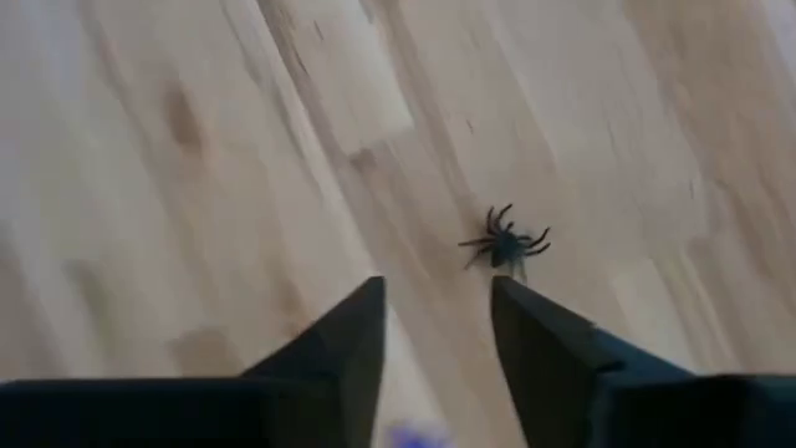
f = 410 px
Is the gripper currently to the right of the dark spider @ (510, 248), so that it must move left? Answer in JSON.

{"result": false}

